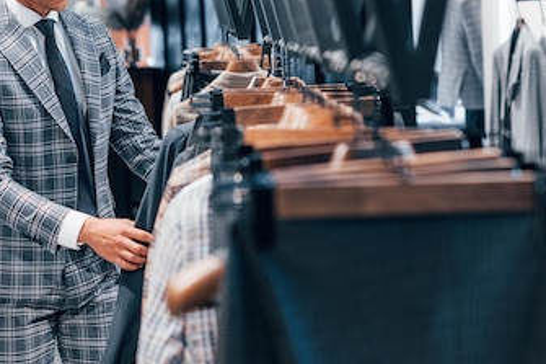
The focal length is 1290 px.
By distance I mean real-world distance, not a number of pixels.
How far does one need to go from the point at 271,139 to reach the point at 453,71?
16.2ft

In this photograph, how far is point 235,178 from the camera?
1.92 m

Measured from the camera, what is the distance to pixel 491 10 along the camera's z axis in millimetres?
6316

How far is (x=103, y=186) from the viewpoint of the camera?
3.05 m

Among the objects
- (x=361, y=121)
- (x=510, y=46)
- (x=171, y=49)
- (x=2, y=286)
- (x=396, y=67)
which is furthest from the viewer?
(x=171, y=49)

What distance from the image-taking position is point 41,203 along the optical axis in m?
2.75

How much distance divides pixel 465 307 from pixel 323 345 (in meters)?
0.18

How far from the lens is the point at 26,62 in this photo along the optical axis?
2854 mm

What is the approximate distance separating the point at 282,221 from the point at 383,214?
0.40 ft

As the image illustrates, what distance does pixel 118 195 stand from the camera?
704 cm

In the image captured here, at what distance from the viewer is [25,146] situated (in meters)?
2.88

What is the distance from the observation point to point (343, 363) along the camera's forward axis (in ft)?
4.82

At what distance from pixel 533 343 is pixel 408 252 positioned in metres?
0.19

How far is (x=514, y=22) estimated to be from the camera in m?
6.23

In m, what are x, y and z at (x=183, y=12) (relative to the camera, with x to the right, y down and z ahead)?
(-0.80, -1.51, 11.47)

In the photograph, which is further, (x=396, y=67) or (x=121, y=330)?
(x=121, y=330)

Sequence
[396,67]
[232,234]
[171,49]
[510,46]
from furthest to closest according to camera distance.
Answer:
[171,49] > [510,46] > [396,67] > [232,234]

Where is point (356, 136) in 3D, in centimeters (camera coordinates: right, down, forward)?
(12, -6, 181)

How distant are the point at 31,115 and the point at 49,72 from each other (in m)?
0.12

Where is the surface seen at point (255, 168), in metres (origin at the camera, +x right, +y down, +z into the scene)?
(-0.02, -0.02, 1.60)

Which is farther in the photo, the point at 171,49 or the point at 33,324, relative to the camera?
the point at 171,49

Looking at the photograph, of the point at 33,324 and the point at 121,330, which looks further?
the point at 33,324

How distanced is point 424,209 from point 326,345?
19 cm
